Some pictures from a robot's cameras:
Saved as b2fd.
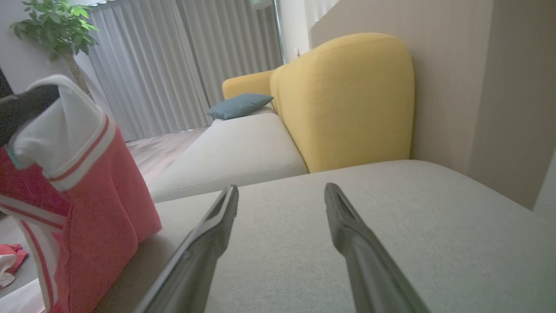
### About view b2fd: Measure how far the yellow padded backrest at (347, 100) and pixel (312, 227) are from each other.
392 mm

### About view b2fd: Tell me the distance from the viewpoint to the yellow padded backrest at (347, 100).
576 mm

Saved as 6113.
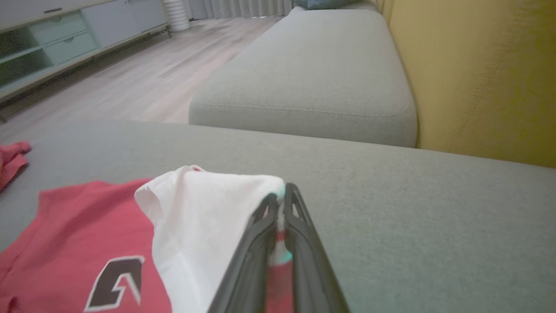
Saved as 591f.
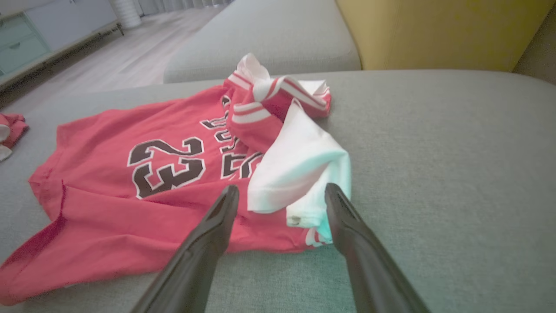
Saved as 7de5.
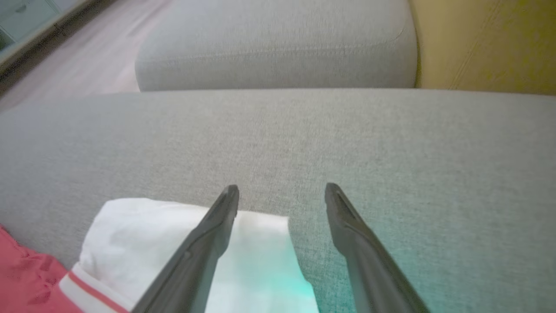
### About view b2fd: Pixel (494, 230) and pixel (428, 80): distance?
437 mm

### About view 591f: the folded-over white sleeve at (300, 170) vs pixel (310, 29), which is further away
Pixel (310, 29)

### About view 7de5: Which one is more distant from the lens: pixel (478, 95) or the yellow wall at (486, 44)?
The yellow wall at (486, 44)

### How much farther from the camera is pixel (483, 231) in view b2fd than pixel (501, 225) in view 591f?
121 mm

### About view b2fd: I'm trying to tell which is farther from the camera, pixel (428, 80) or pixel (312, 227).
Pixel (428, 80)

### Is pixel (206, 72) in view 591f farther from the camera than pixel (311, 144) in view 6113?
Yes

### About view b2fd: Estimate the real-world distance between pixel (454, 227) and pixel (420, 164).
253 mm

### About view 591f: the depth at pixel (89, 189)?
220 mm

